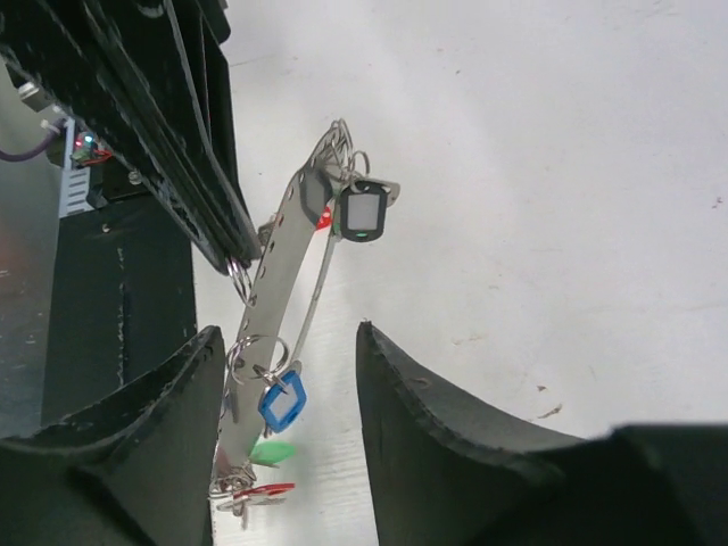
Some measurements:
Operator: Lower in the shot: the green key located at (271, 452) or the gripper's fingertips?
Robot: the green key located at (271, 452)
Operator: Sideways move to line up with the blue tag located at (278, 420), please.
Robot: left 5 millimetres
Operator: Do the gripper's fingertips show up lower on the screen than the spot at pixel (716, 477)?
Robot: no
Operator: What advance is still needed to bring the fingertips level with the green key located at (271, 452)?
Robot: approx. 40 millimetres
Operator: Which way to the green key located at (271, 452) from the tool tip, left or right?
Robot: left
